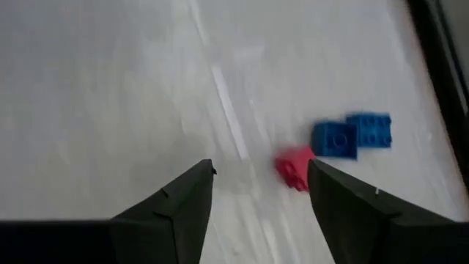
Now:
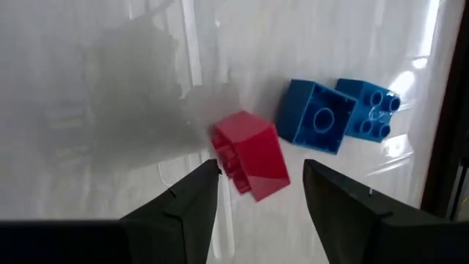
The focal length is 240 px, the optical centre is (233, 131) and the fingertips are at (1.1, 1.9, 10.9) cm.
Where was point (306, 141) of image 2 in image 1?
[332, 154]
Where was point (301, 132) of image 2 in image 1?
[328, 150]
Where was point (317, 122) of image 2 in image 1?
[336, 142]
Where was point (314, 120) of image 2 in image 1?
[333, 142]
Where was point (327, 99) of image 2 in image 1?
[338, 128]
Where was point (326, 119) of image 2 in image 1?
[342, 139]
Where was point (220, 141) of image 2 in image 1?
[280, 165]
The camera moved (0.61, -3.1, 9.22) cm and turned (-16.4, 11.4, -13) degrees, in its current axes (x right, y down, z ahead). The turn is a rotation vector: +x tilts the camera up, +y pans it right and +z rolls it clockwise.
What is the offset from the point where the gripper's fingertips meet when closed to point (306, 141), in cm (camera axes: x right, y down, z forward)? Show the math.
Same point in image 1: (332, 154)
Lens distortion: small
Without the rotation = (332, 154) rotated by (16.4, -11.4, 13) degrees = (280, 101)
Parallax in y = 101 - 141 = -40 px
Pixels from centre = 101 - 131 = -30 px
Depth = (focal length * move down - pixels from centre * move ahead) / parallax = (240 * (-3.1) - (-30) * 9.22) / (-40) = (-744 - (-276.6)) / (-40) = -467.4 / (-40) = 11.7 cm
Right of the camera = (x - centre x) * depth / focal length = (306 - 233) * 11.7 / 240 = 3.6 cm
Down from the camera = (y - centre y) * depth / focal length = (141 - 131) * 11.7 / 240 = 0.5 cm
From the fingertips = (right, down, depth) - fingertips = (3.6, 0.5, 11.7) - (1.1, 1.9, 10.9) = (2.5, -1.4, 0.8) cm
Between the fingers? maybe
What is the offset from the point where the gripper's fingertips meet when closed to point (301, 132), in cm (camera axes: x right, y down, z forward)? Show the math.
Same point in image 1: (328, 150)
Lens distortion: small
Without the rotation = (328, 150) rotated by (16.4, -11.4, 13) degrees = (278, 97)
Parallax in y = 97 - 132 = -35 px
Pixels from centre = 97 - 131 = -34 px
Depth = (focal length * move down - pixels from centre * move ahead) / parallax = (240 * (-3.1) - (-34) * 9.22) / (-35) = (-744 - (-313.48)) / (-35) = -430.52 / (-35) = 12.3 cm
Right of the camera = (x - centre x) * depth / focal length = (301 - 233) * 12.3 / 240 = 3.5 cm
Down from the camera = (y - centre y) * depth / focal length = (132 - 131) * 12.3 / 240 = 0.1 cm
From the fingertips = (right, down, depth) - fingertips = (3.5, 0.1, 12.3) - (1.1, 1.9, 10.9) = (2.4, -1.8, 1.4) cm
Between the fingers? no
